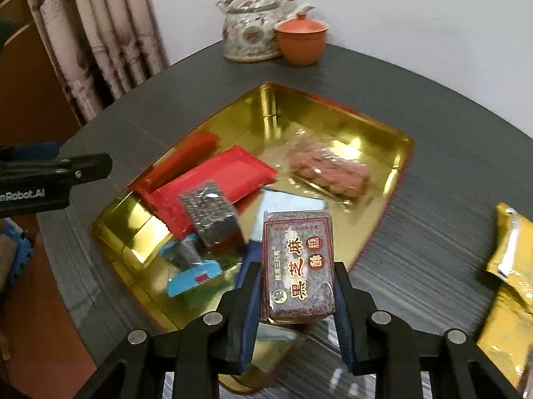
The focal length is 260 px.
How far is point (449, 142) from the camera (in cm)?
27.9
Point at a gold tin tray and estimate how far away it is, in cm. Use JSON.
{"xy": [339, 117], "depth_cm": 24.3}
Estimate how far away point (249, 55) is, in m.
0.389
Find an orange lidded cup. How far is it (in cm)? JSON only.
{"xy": [300, 38], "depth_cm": 33.1}
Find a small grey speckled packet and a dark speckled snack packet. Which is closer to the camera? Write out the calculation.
Small grey speckled packet: at (212, 219), depth ~ 15.2 cm
Dark speckled snack packet: at (300, 265), depth ~ 10.7 cm
Compare the depths: 10.7 < 15.2
Closer to the camera: dark speckled snack packet
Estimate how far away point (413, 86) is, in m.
0.357
